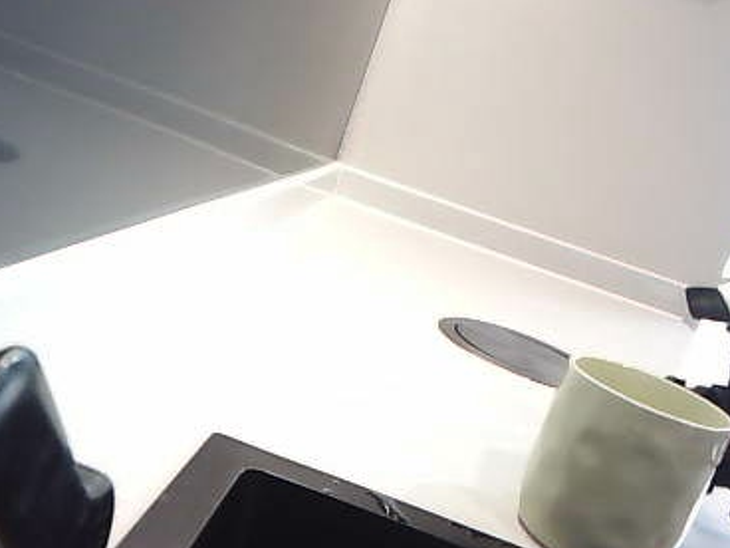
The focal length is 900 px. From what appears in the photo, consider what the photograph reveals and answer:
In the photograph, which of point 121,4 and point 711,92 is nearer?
point 121,4

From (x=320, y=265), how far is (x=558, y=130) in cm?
53.5

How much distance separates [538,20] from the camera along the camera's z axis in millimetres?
1274

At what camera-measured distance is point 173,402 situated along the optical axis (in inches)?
19.19

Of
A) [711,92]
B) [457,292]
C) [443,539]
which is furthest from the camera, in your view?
[711,92]

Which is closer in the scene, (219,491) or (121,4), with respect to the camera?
(219,491)

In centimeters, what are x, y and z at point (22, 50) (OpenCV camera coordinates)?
(-16.0, -10.5, 42.3)

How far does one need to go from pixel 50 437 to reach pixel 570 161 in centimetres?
122.1

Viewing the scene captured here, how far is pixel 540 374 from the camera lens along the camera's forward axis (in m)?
0.801

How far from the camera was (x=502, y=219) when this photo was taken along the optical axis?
52.54 inches

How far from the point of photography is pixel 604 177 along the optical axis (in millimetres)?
1309

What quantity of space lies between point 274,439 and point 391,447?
7.9cm

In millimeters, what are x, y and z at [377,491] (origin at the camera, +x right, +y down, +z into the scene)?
(7, 113, 465)

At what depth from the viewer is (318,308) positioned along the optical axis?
762 millimetres

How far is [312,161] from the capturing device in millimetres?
1169

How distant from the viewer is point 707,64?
1.266 meters

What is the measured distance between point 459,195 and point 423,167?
0.067m
